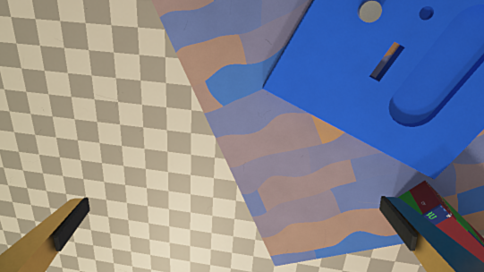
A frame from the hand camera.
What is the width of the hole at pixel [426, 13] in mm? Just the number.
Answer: 9
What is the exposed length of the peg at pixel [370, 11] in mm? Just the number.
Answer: 7
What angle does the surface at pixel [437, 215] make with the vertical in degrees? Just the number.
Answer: 90
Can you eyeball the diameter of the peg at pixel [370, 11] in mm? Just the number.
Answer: 14
